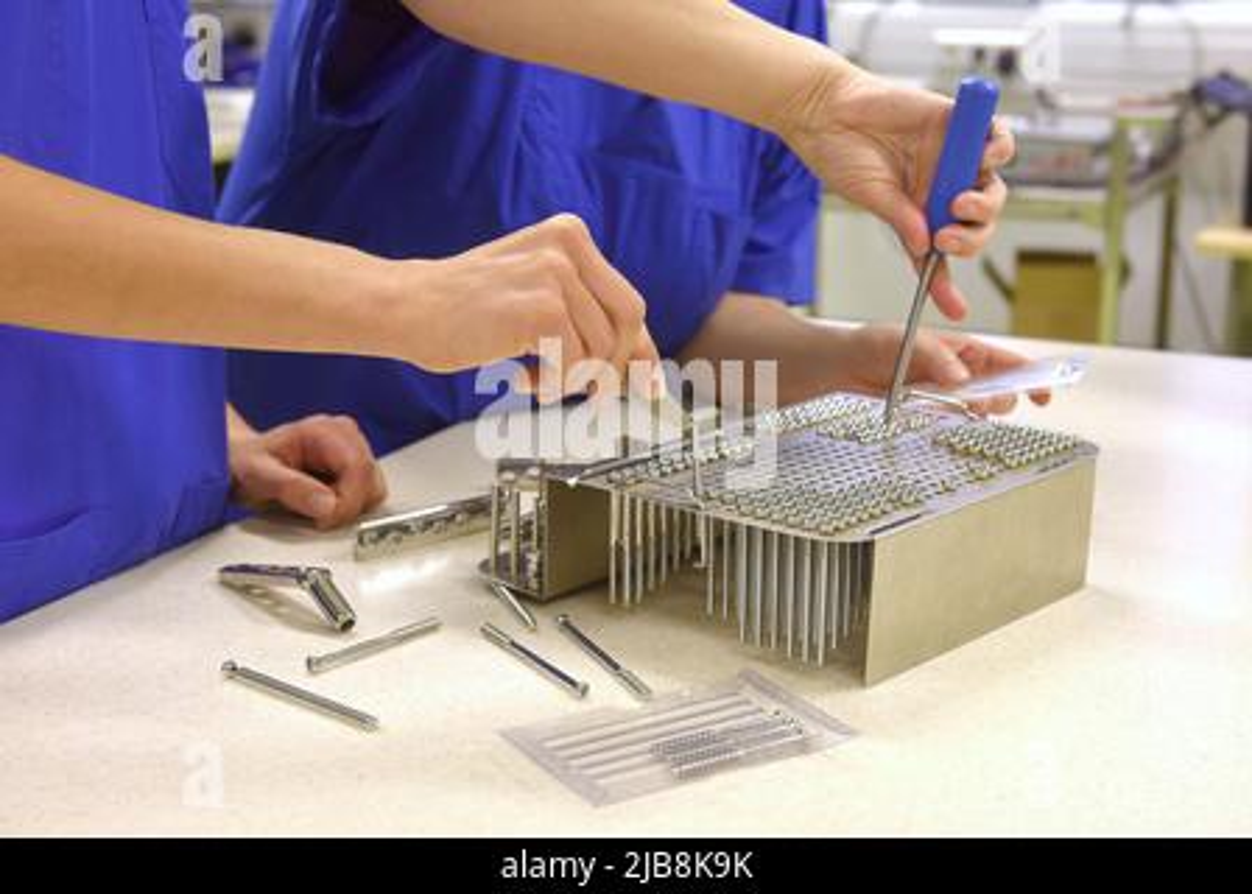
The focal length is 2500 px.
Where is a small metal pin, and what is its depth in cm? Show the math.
Pixel: (297, 697)
Endpoints: (222, 666), (378, 724)
Span in pixels = √((378 − 222)² + (724 − 666)²) = 166 px
Real span ≈ 8.7 cm
Distance = focal length × real span ÷ span in pixels = 2500 × 8.7 ÷ 166 = 131.0 cm
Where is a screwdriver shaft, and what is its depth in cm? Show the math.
Pixel: (909, 336)
Endpoints: (884, 426), (934, 250)
Span in pixels = √((934 − 884)² + (426 − 250)²) = 183 px
Real span ≈ 11.4 cm
Distance = focal length × real span ÷ span in pixels = 2500 × 11.4 ÷ 183 = 155.7 cm
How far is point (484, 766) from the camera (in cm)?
122.5
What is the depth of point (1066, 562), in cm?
144.3
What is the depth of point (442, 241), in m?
1.802
